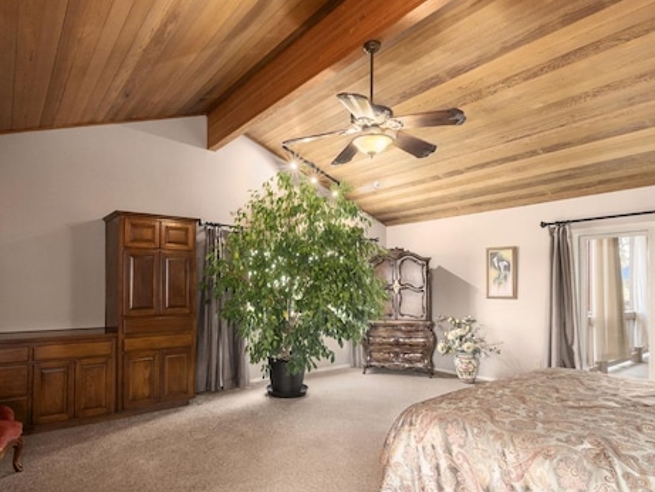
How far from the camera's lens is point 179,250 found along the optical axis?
4.69 m

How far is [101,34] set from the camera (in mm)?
2876

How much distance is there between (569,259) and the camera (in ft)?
17.6

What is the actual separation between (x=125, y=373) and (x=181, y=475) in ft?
5.49

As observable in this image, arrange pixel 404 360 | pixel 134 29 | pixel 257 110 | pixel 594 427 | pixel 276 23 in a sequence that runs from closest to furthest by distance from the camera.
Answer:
pixel 594 427
pixel 134 29
pixel 276 23
pixel 257 110
pixel 404 360

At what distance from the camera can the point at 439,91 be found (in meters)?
4.21

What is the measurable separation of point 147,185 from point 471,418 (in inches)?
176

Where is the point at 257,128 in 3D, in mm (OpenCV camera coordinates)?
(-946, -1567, 5876)

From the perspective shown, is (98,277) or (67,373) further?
(98,277)

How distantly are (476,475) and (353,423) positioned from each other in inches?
97.9

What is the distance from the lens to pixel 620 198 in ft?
16.7

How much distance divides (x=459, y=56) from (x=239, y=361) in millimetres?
4172

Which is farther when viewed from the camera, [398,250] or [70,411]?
[398,250]

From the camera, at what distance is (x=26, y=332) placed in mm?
4148

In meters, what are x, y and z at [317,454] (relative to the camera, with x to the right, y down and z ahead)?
(-0.08, 1.62, 3.33)

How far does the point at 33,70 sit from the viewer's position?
306cm

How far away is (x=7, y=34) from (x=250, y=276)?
3075 mm

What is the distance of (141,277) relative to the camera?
439cm

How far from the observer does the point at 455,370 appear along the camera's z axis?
644cm

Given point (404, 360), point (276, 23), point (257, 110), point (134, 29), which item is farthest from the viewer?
point (404, 360)

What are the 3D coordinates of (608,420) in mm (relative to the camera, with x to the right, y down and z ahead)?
(1229, 766, 1942)

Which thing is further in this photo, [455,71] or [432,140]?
[432,140]

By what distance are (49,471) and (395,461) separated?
98.8 inches
